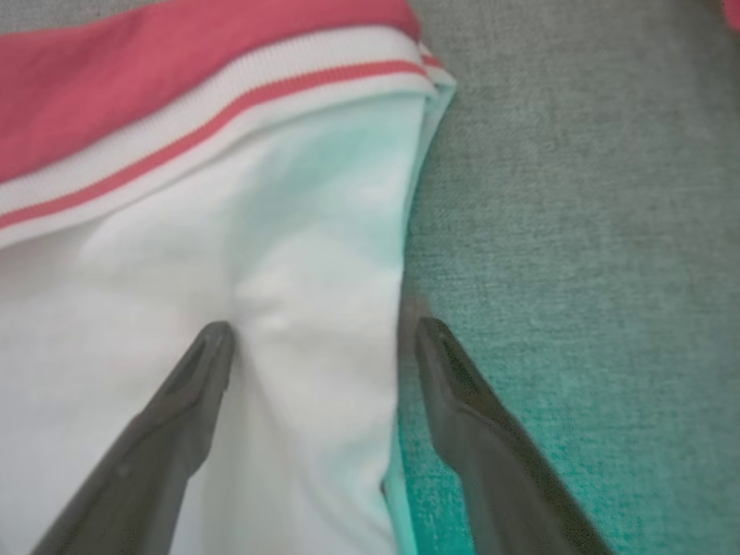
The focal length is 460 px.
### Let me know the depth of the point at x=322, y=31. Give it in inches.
4 inches.

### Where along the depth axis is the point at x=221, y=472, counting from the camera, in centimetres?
10 centimetres.

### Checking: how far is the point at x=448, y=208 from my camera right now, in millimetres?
108 millimetres.

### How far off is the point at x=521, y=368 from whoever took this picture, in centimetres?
10 centimetres.

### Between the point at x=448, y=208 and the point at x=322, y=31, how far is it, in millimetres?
47 millimetres.

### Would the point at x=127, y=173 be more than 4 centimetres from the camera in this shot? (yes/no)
Yes.

